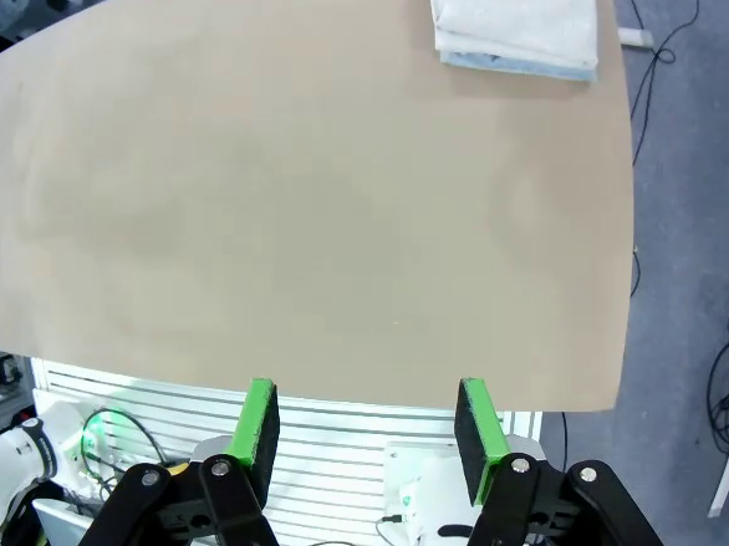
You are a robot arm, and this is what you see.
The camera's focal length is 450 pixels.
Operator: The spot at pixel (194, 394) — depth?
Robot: About 74.1 cm.
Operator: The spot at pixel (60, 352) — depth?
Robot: About 62.8 cm.
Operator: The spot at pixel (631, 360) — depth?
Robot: About 128.1 cm.
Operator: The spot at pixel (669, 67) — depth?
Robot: About 113.7 cm.
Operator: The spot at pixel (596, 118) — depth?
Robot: About 44.4 cm.
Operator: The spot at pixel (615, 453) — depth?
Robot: About 131.7 cm.
